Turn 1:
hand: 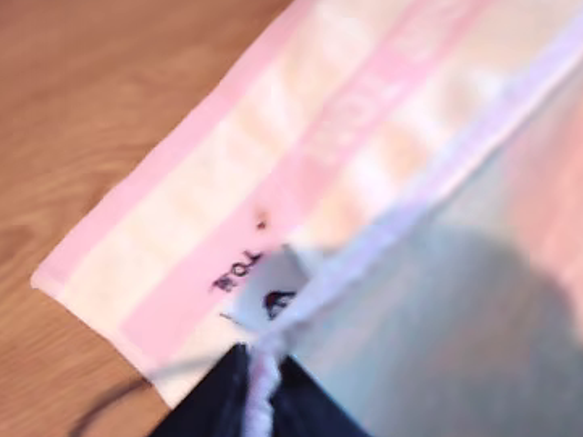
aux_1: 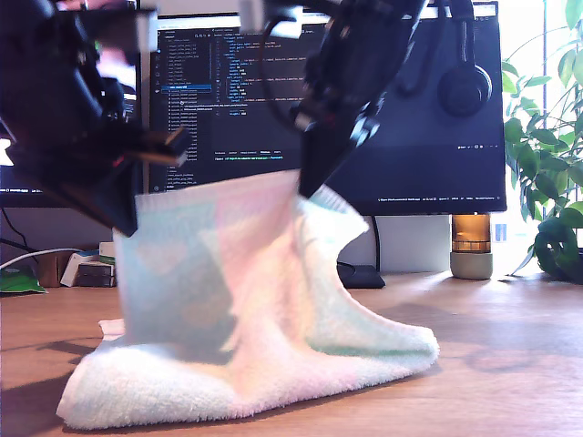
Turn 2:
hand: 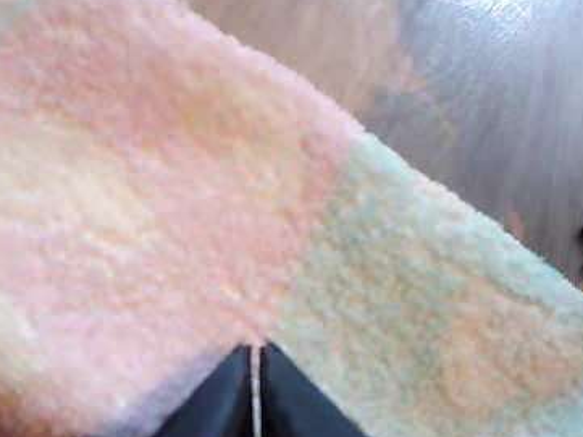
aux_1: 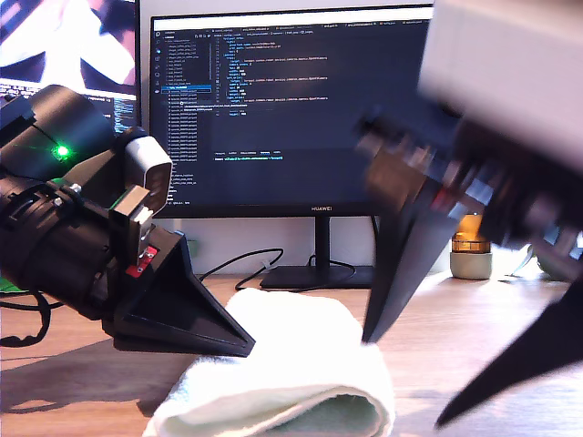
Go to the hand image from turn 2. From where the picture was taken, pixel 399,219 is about 17 cm away.
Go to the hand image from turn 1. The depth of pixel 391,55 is 28 cm.
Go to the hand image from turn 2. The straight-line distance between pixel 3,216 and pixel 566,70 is 26 cm.
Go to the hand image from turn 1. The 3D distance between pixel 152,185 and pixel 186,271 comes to 4 cm.
